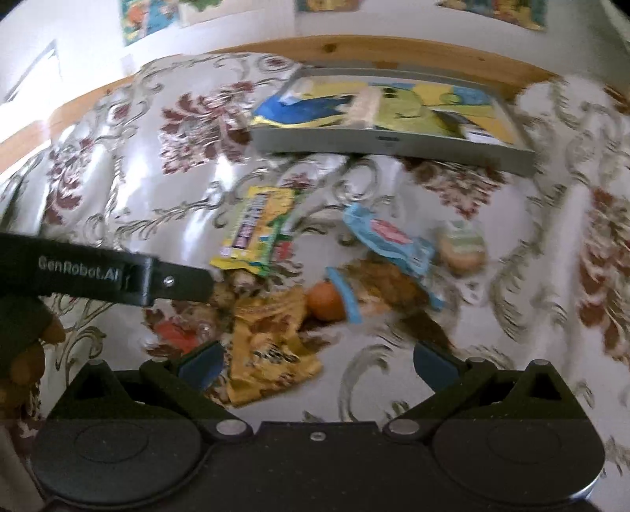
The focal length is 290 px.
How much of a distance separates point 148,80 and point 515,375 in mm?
583

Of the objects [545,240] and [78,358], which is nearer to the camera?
[78,358]

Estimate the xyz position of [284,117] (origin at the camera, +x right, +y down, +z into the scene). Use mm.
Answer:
(-48, -221, 381)

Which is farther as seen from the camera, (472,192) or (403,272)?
(472,192)

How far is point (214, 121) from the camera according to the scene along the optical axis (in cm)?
36.6

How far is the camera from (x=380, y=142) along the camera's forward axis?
0.301 metres

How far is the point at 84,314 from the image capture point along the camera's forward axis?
0.195 metres

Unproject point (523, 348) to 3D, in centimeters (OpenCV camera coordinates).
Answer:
(13.8, 5.2, 15.9)

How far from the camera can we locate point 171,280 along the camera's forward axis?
0.435ft

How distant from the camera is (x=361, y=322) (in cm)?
19.7

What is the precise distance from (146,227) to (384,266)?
0.860ft

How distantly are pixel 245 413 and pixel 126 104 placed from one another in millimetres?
510

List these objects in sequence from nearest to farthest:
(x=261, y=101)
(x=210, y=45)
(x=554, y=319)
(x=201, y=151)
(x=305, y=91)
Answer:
(x=554, y=319)
(x=201, y=151)
(x=261, y=101)
(x=305, y=91)
(x=210, y=45)

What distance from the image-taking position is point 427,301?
0.729ft

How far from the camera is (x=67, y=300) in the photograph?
0.741 ft

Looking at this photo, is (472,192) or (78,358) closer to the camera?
(78,358)

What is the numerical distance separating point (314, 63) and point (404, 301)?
1.661 feet

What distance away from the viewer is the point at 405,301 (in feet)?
0.696

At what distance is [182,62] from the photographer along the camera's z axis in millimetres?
388

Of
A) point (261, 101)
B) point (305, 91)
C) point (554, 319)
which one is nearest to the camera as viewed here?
point (554, 319)

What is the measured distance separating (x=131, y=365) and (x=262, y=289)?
132 mm

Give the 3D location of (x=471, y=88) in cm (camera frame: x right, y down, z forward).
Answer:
(27.5, -33.0, 40.4)

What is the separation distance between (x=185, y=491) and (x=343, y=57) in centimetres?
61.4
